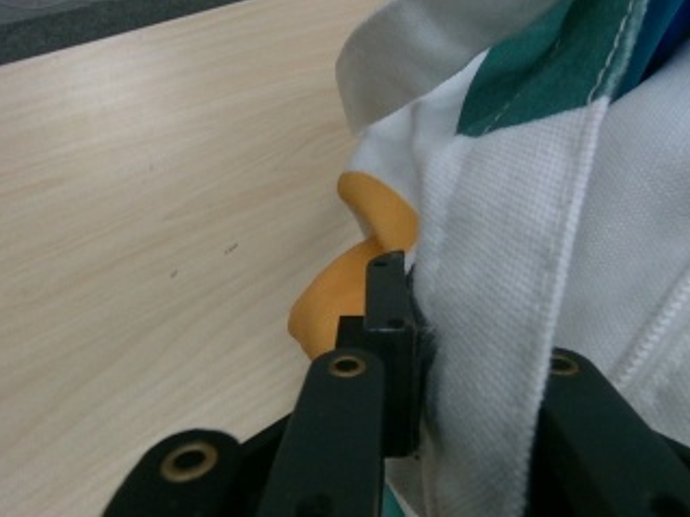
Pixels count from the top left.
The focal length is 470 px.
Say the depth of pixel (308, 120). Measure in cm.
I'd estimate 32.4 centimeters.
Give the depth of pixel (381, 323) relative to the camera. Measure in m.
It's 0.080 meters away.
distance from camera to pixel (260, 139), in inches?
Maybe 12.3 inches.
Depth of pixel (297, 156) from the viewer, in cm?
Close to 30.8 centimeters.
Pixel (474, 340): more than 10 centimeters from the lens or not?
No
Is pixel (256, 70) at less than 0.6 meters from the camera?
Yes
